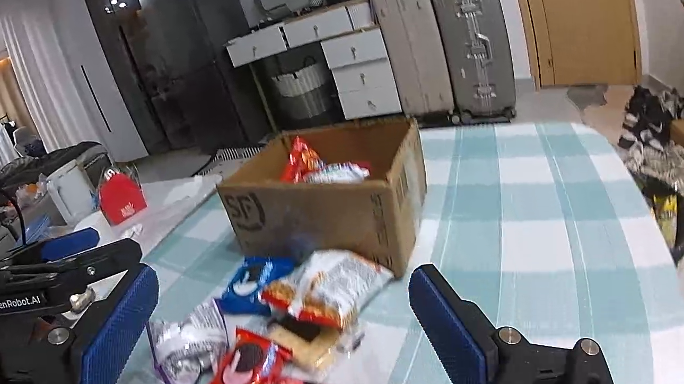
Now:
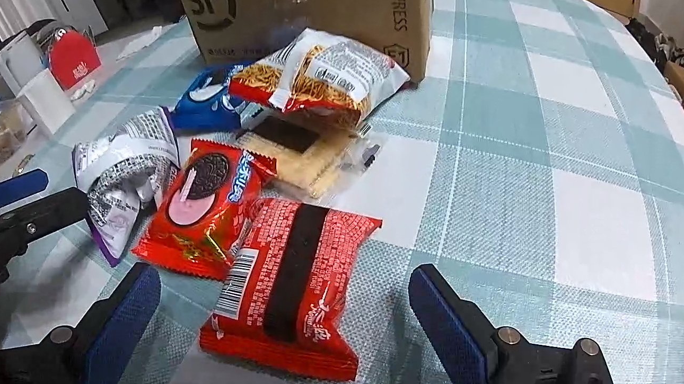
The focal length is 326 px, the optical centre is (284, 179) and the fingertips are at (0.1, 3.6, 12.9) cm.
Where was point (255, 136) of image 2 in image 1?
[279, 326]
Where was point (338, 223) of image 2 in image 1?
out of view
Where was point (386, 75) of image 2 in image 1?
[372, 283]
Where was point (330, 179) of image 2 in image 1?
[327, 360]
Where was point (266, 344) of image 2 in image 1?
out of view
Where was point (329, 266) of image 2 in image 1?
out of view
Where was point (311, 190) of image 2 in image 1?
[314, 368]
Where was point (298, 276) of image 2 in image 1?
out of view
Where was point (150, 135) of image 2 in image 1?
[207, 325]
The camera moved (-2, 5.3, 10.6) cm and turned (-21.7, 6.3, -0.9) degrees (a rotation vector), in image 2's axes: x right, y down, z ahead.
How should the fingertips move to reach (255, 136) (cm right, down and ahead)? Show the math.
In image 1: (279, 326)
Lens distortion: too large to triangulate
Depth ≈ 21.2 cm
Right of the camera = (x - centre x) × depth / focal length = (255 - 284) × 21.2 / 326 = -1.9 cm
Down from the camera = (y - centre y) × depth / focal length = (136 - 179) × 21.2 / 326 = -2.8 cm
Offset = (right, down, depth) - fingertips = (-1.9, -2.8, 21.2) - (0.1, 3.6, 12.9) = (-2.0, -6.4, 8.3) cm
Between the fingers? no
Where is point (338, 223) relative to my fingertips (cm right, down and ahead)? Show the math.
In image 1: out of view, so can't triangulate
Depth ≈ 13.9 cm
Right of the camera = (x - centre x) × depth / focal length = (338 - 284) × 13.9 / 326 = 2.3 cm
Down from the camera = (y - centre y) × depth / focal length = (223 - 179) × 13.9 / 326 = 1.9 cm
Offset = (right, down, depth) - fingertips = (2.3, 1.9, 13.9) - (0.1, 3.6, 12.9) = (2.2, -1.7, 1.0) cm
Between the fingers? maybe
